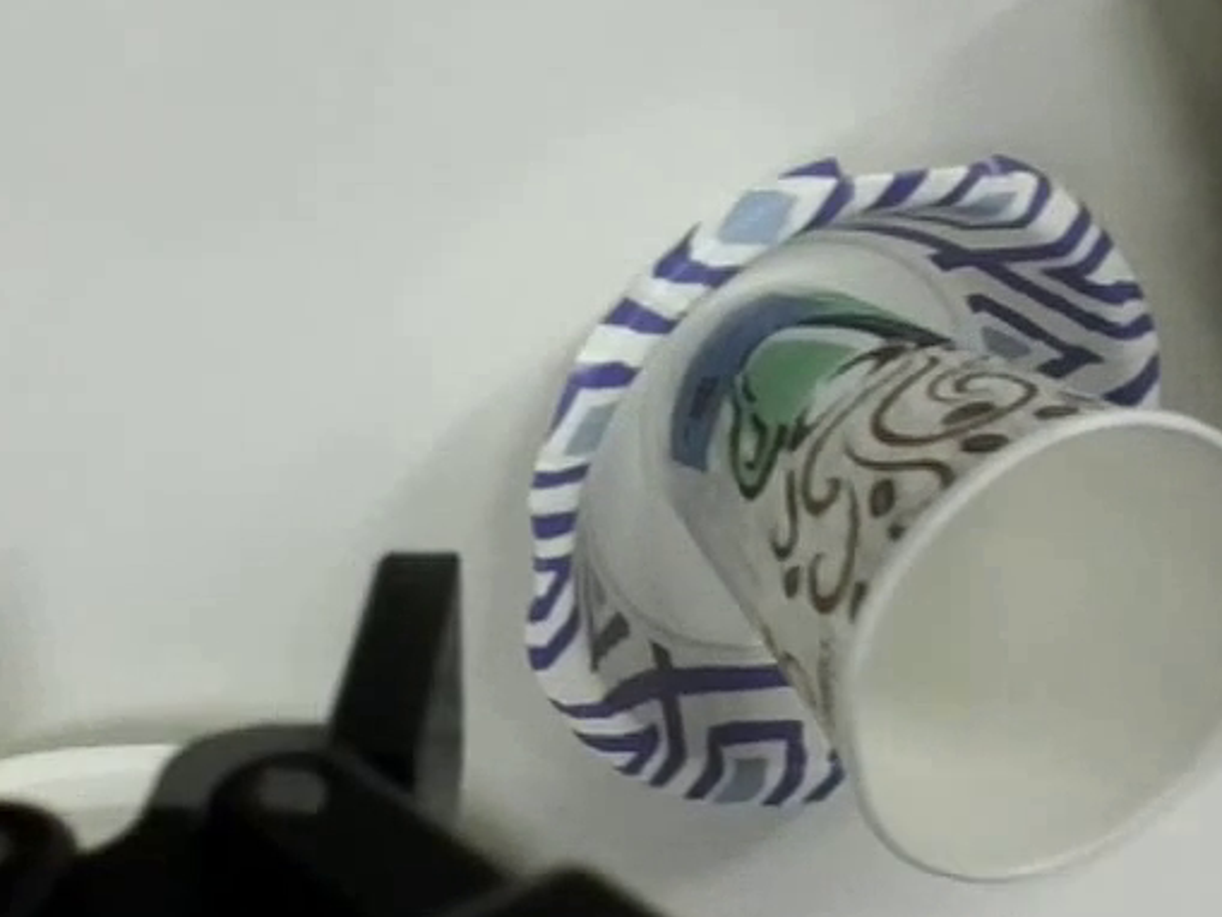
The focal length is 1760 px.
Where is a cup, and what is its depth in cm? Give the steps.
Location: (997, 543)
Opposite edges: (866, 814), (1025, 369)
Apparent size = √((1025 − 866)² + (814 − 369)²) = 473 px
Real size ≈ 7.8 cm
Depth = focal length × real size / apparent size = 1760 × 7.8 / 473 = 29.0 cm
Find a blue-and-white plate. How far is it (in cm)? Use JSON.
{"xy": [954, 243], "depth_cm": 36.5}
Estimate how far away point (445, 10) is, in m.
0.321
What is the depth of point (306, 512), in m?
0.351
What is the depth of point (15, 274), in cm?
31.0
